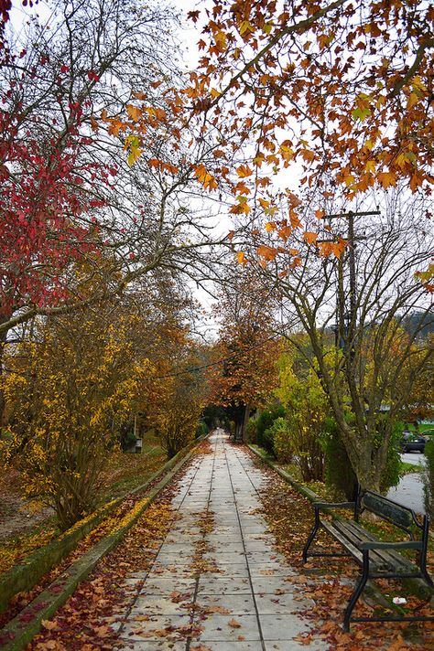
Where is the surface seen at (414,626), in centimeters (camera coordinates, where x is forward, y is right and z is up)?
(399, 153, -234)

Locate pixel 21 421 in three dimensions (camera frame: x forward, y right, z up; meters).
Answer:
(7.61, -2.89, -1.43)

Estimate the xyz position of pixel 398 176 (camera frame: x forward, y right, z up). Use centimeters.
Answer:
(675, 239, 195)

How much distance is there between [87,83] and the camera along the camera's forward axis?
21.0ft

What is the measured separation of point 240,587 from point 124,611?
45.8 inches

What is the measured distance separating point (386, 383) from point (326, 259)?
217 cm

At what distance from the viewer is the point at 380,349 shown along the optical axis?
787cm

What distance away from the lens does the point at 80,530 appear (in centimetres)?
673

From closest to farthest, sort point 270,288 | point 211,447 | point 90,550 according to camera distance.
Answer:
point 90,550
point 270,288
point 211,447

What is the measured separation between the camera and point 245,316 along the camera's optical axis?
1488 centimetres

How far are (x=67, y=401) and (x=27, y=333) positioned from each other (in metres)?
2.48

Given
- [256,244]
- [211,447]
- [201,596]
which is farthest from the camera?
[211,447]

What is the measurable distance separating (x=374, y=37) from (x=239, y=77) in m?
1.88

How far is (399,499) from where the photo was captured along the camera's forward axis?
12953 mm

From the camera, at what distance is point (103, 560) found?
5.77 m

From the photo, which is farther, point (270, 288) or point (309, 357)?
point (309, 357)

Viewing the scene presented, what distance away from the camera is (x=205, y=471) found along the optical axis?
15.8m

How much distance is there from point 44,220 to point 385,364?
6848 mm

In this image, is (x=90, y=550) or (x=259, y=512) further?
(x=259, y=512)

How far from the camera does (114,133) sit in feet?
18.0

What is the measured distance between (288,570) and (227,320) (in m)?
22.1

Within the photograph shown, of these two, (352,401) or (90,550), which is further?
(352,401)

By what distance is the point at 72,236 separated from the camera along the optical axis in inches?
260
